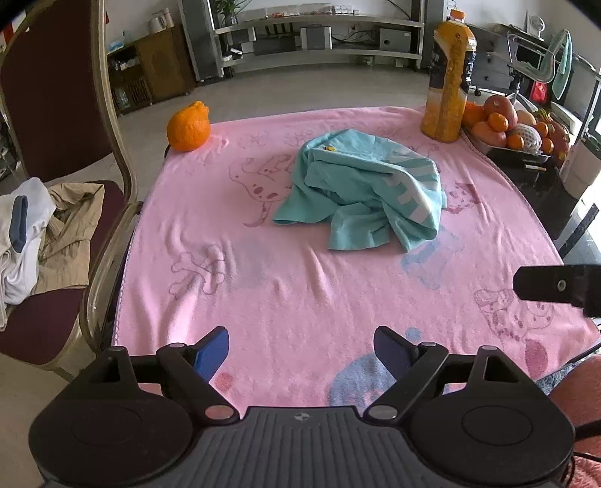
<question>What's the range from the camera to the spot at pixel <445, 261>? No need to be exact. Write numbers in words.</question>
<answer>three hundred thirty-one millimetres</answer>
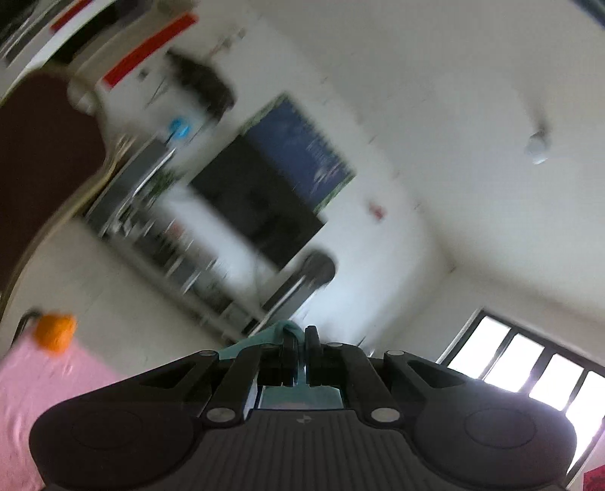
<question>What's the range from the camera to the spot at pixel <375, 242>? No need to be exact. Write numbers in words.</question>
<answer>two thousand nine hundred ninety-seven millimetres</answer>
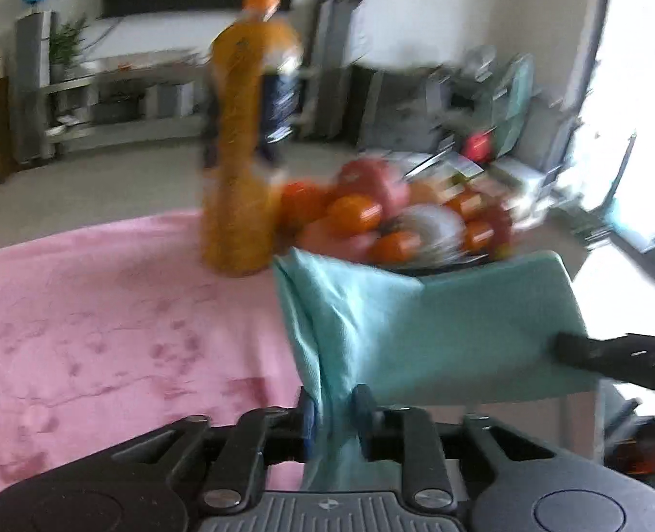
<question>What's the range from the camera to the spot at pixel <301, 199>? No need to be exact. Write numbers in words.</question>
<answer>four hundred ten millimetres</answer>
